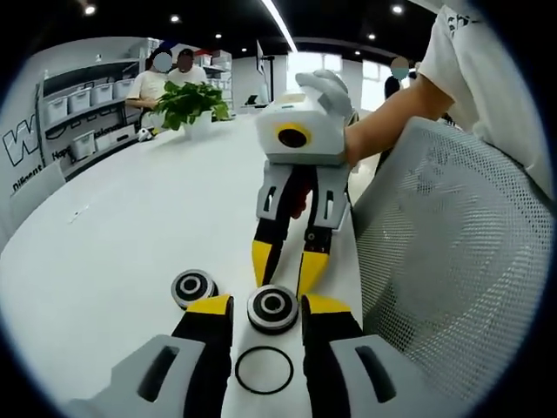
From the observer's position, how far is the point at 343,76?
3.675 metres

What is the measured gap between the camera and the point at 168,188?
0.345 meters

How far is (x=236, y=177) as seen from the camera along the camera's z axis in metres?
0.381

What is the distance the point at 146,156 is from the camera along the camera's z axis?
59.6 cm

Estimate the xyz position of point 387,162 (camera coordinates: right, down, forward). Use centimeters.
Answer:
(17.1, -7.9, 24.0)

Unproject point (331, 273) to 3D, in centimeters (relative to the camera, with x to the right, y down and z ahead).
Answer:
(5.8, 6.5, 18.5)

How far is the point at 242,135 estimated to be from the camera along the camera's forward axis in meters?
0.766

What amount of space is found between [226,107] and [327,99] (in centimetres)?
78.8

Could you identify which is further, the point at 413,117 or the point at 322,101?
the point at 413,117

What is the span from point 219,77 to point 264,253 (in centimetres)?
470.3

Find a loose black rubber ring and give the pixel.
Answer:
(263, 371)

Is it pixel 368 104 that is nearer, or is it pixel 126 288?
pixel 126 288

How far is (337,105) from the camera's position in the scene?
0.128 m

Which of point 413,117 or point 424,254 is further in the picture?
point 413,117

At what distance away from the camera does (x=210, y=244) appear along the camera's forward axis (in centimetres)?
21.7

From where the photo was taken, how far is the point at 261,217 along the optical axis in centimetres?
17.9

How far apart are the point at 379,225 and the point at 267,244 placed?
15.2 cm

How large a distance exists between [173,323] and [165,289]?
0.139 ft
